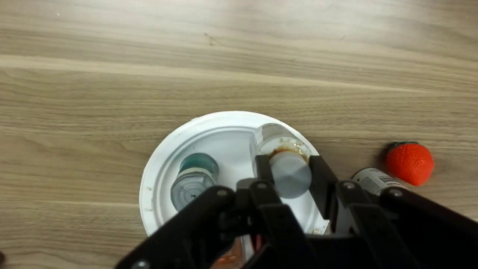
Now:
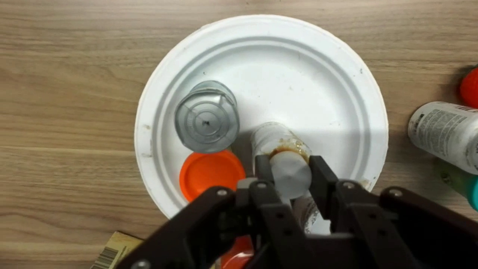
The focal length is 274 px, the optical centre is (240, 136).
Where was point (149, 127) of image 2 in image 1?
[151, 189]
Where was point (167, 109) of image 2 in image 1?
[165, 175]
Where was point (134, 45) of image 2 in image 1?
[141, 126]
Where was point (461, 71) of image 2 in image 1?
[388, 146]
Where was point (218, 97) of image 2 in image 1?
[202, 178]
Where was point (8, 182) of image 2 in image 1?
[37, 227]
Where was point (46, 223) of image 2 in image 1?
[65, 259]
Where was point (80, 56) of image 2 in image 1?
[99, 134]
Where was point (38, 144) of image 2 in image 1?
[62, 198]
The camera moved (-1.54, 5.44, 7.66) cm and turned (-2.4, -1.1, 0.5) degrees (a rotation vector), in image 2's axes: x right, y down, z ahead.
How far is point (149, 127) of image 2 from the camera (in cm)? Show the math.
In image 1: (151, 189)
Lens distortion: small
Corrected for the turn = (151, 189) rotated by (2.4, 1.1, -0.5) degrees = (158, 178)
Shift in y = 178 - 127 = 51 px
Pixels from centre = 178 - 136 = 42 px
Depth = (focal length * move down - pixels from centre * move ahead) / shift = (274 * 5.44 - 42 * 7.66) / 51 = (1490.56 - 321.72) / 51 = 1168.84 / 51 = 22.9 cm
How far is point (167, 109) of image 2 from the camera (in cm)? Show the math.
In image 1: (165, 175)
Lens distortion: small
Corrected for the turn = (165, 175) rotated by (2.4, 1.1, -0.5) degrees = (171, 164)
Shift in y = 164 - 109 = 55 px
Pixels from centre = 164 - 136 = 28 px
Depth = (focal length * move down - pixels from centre * move ahead) / shift = (274 * 5.44 - 28 * 7.66) / 55 = (1490.56 - 214.48) / 55 = 1276.08 / 55 = 23.2 cm
